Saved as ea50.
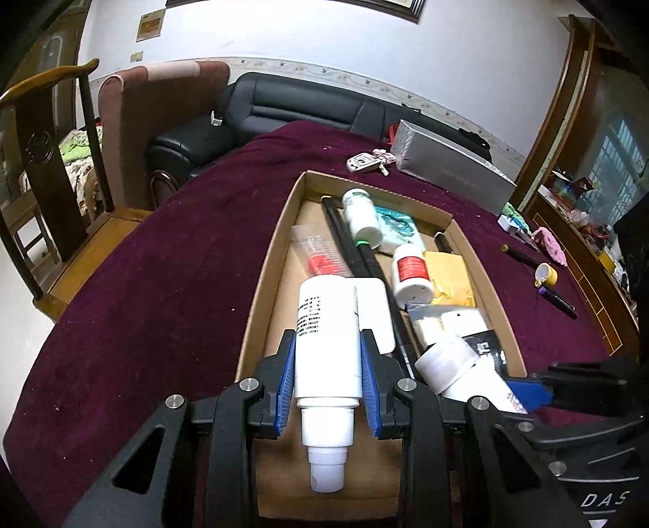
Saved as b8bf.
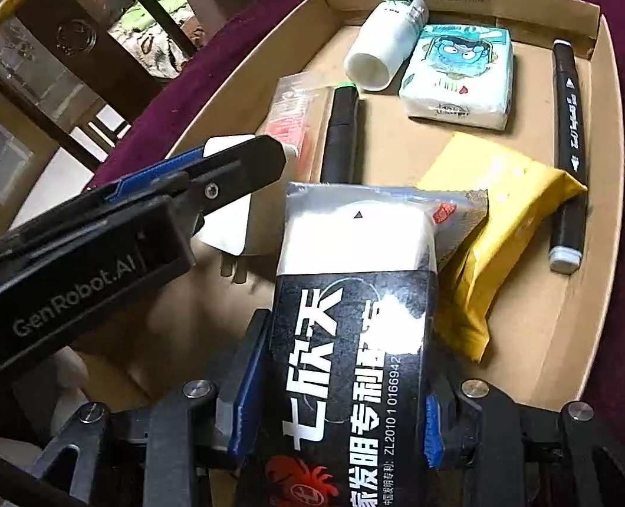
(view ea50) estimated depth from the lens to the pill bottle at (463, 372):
9.8 centimeters.
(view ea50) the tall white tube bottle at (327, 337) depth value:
9.6 centimeters.
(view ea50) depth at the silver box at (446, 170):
43.8 centimeters.
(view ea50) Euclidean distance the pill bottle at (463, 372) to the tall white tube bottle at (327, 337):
6.7 centimeters.
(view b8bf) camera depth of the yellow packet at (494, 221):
11.0 centimeters.
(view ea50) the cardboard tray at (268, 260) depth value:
15.1 centimeters.
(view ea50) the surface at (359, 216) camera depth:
22.8 centimeters.
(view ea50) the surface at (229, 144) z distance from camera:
113.2 centimeters.
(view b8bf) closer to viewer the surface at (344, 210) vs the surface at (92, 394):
The surface at (344, 210).
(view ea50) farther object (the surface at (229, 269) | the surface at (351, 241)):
The surface at (351, 241).
